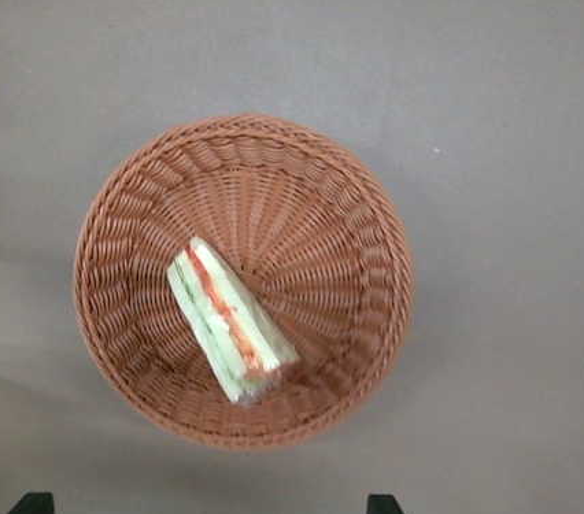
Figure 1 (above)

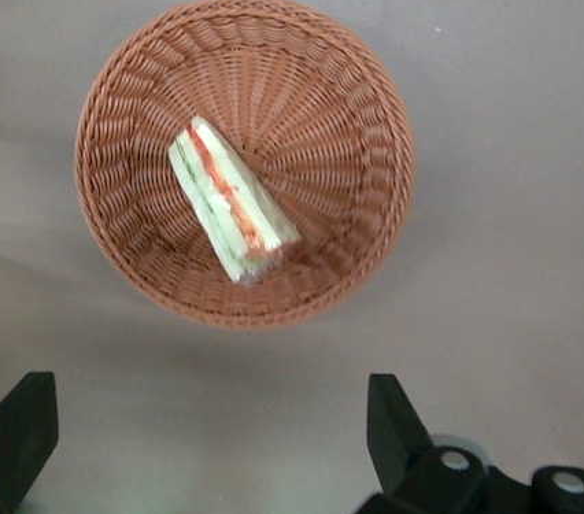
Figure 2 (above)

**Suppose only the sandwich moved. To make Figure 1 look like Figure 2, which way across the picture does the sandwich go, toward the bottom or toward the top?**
toward the top

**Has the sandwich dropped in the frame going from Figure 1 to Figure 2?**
no

